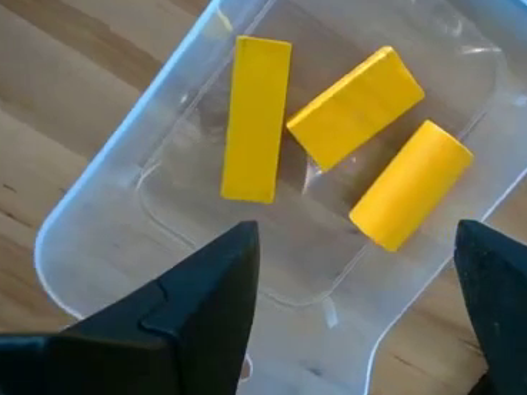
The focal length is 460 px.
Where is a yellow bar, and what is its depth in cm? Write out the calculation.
Location: (422, 173)
Edges: (369, 238), (452, 136)
Apparent size = sqrt((452 - 369)^2 + (238 - 136)^2) = 132 px
Real size ≈ 6.2 cm
Distance = focal length * real size / apparent size = 460 * 6.2 / 132 = 21.6 cm
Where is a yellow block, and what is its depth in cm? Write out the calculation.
Location: (377, 90)
Edges: (304, 147), (407, 70)
Apparent size = sqrt((407 - 304)^2 + (147 - 70)^2) = 129 px
Real size ≈ 6.0 cm
Distance = focal length * real size / apparent size = 460 * 6.0 / 129 = 21.4 cm
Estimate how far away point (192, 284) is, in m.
0.073
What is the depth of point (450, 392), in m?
0.282
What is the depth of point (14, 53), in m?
0.216
